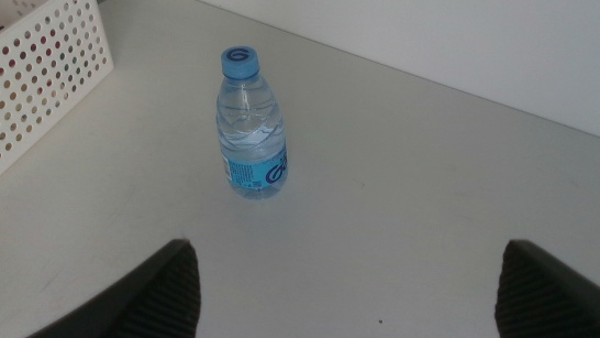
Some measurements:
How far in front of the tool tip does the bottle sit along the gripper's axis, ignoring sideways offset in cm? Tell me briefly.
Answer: 32.9 cm from the fingertips.
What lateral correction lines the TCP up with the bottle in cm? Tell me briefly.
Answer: 7.7 cm to the left, more or less.
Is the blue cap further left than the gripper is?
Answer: Yep
